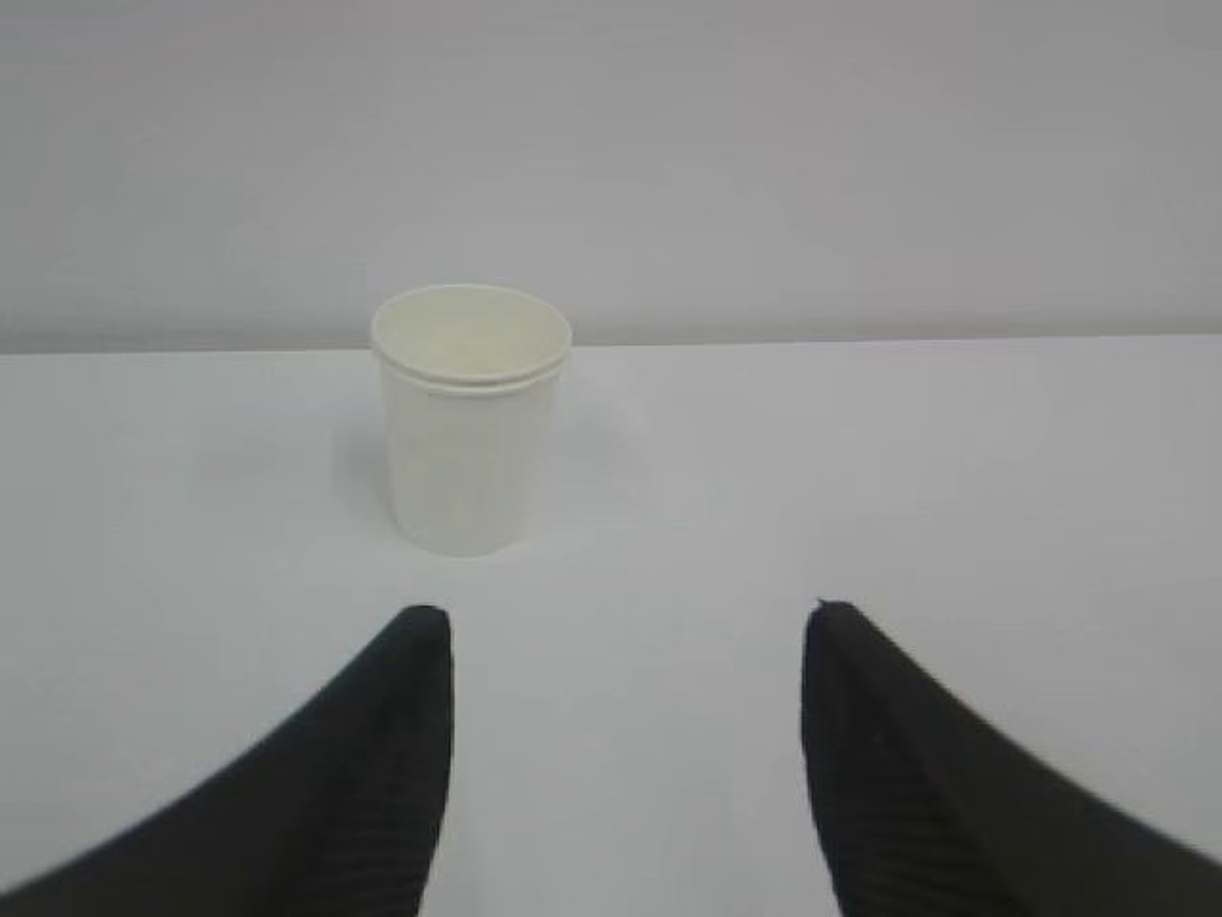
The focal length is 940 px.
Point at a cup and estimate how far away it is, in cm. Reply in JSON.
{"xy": [472, 419], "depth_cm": 31.6}
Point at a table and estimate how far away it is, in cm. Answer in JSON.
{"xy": [955, 476], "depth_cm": 45.0}
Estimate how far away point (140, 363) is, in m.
0.451
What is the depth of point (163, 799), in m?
0.260
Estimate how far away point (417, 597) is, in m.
0.339
